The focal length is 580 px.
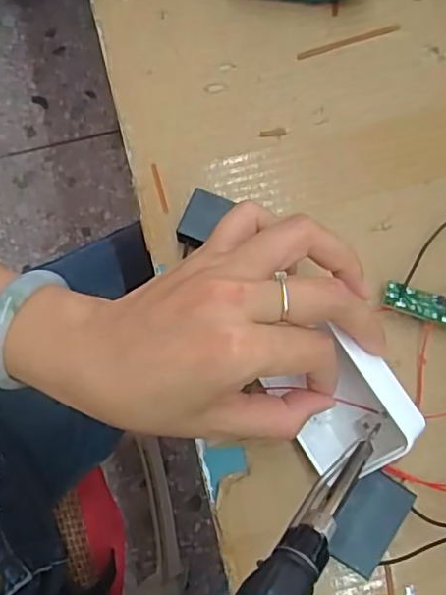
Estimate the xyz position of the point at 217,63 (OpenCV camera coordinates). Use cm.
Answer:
(-0.3, -14.4, 36.7)

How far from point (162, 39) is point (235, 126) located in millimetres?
73

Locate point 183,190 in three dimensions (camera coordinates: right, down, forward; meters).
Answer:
(-0.023, -0.062, 0.346)

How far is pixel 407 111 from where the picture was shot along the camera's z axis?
0.361m

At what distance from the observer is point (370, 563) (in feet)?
0.899

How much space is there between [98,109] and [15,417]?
2.976ft

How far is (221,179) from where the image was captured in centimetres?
34.6

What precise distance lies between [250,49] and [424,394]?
0.234 m

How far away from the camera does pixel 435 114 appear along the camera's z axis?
0.360m

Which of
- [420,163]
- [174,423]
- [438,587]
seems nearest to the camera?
[174,423]

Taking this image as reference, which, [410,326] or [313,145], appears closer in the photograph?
[410,326]

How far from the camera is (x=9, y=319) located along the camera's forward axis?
0.873ft

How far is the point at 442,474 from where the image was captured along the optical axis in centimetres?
30.3

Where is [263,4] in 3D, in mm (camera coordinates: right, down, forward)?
(26, -187, 383)

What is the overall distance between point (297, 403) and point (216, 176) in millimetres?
147

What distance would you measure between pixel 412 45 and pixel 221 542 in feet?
1.044

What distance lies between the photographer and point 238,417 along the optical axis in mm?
261

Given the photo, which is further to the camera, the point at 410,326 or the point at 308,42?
the point at 308,42

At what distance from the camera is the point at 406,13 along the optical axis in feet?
1.242

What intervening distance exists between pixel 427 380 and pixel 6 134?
112.6cm

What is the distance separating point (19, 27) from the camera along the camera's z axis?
1.273 meters

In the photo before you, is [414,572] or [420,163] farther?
[420,163]

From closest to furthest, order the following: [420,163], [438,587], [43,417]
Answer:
[438,587] < [420,163] < [43,417]
